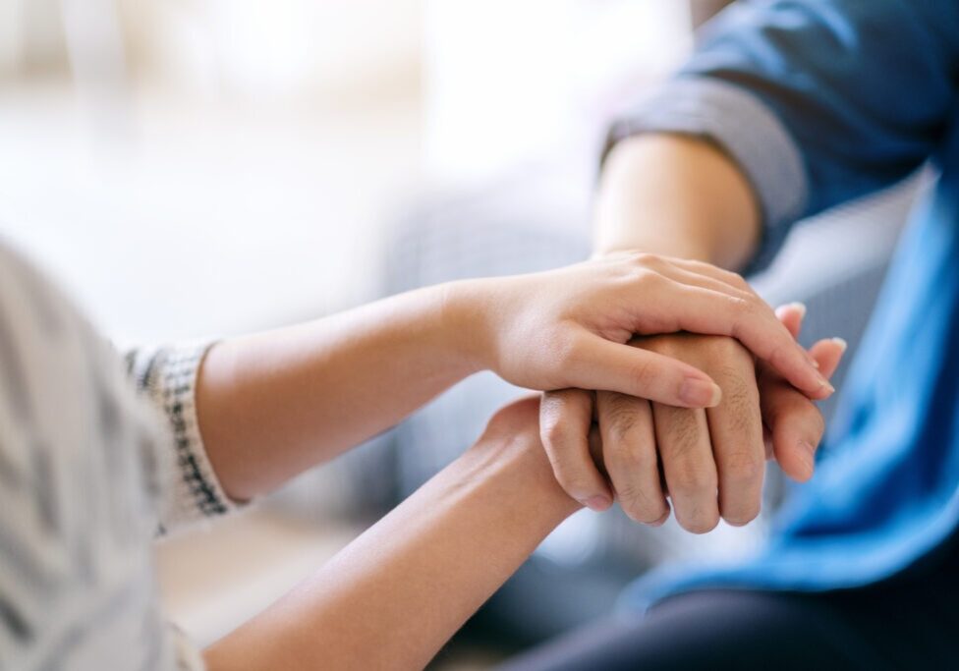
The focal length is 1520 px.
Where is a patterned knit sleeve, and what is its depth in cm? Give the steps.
Location: (183, 430)
Opposite edges: (161, 348), (198, 519)
Size in the image = sqrt((198 - 161)^2 + (519 - 348)^2) = 175 px
True size ≈ 7.1 cm
Depth = focal length * true size / size in the image = 1520 * 7.1 / 175 = 61.7 cm
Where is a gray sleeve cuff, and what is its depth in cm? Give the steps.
Location: (736, 139)
Opposite edges: (661, 86), (805, 206)
Size in the image = sqrt((805 - 661)^2 + (206 - 86)^2) = 187 px
True size ≈ 9.2 cm
Depth = focal length * true size / size in the image = 1520 * 9.2 / 187 = 74.8 cm
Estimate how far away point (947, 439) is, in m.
0.736
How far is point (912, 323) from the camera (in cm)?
76.6
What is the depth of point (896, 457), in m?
0.751
